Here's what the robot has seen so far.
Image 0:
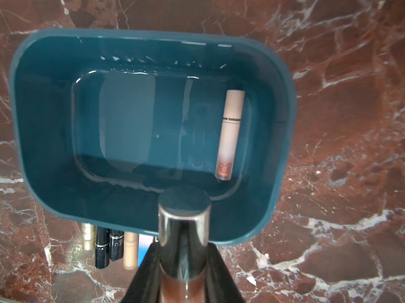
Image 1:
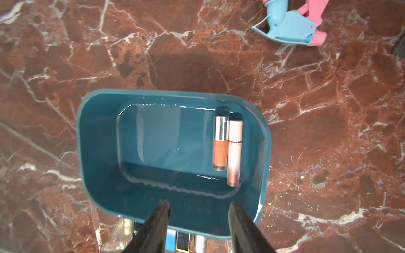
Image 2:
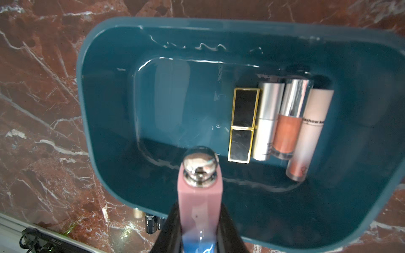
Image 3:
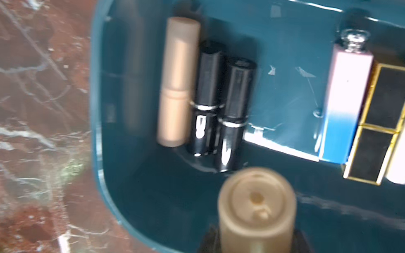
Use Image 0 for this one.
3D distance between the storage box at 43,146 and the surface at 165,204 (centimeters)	19
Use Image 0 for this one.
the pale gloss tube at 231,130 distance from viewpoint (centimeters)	19
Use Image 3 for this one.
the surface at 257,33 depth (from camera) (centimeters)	17
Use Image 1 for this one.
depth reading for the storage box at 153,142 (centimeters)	24
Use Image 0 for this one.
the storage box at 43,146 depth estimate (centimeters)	17
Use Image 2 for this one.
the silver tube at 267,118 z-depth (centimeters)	14
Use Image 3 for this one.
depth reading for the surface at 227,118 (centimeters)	19
